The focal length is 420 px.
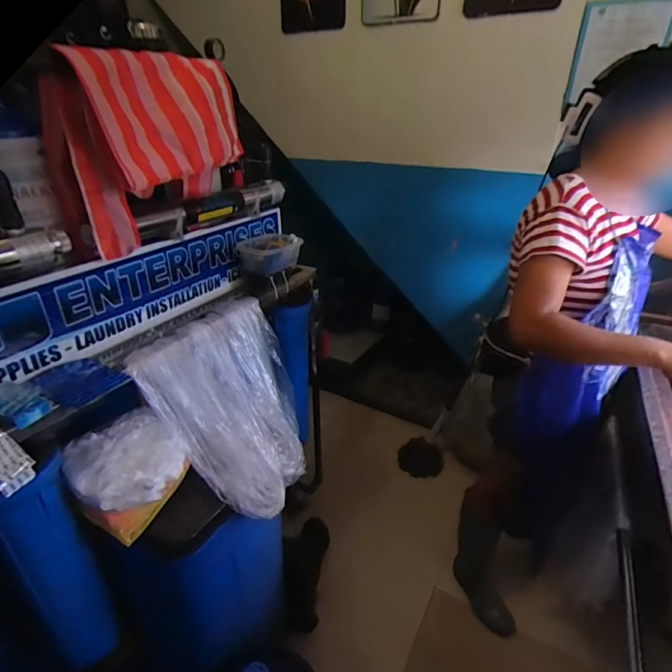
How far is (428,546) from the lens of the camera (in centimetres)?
166.9

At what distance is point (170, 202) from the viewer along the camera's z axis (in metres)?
0.943

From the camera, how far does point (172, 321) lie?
91.4cm

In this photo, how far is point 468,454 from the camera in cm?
178.7

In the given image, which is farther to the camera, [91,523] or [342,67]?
[342,67]

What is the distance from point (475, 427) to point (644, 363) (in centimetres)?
100.5

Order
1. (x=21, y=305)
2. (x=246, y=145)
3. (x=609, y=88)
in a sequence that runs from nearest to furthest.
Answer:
(x=21, y=305) < (x=609, y=88) < (x=246, y=145)

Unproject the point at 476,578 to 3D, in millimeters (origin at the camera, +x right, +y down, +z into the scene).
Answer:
(434, 747, 1305)

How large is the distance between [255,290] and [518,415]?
2.399ft

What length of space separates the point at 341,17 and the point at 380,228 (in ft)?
2.684

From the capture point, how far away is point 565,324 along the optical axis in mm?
794

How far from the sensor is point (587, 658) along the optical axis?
1.210 metres

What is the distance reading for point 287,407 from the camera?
1014mm

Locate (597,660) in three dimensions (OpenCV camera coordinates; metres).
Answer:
(0.732, 0.909, 1.188)

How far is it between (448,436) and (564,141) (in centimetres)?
125.5

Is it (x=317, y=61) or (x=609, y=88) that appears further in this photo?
(x=317, y=61)

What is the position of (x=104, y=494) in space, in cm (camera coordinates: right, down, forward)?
(-36.4, 25.0, 66.7)

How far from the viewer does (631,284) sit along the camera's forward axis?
2.929 ft

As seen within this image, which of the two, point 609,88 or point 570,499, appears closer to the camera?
point 609,88

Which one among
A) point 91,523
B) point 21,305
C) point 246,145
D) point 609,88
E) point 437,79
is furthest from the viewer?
point 437,79

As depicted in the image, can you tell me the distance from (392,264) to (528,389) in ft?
3.653

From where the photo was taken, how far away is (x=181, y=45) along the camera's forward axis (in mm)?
1949

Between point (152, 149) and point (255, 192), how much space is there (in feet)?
1.006
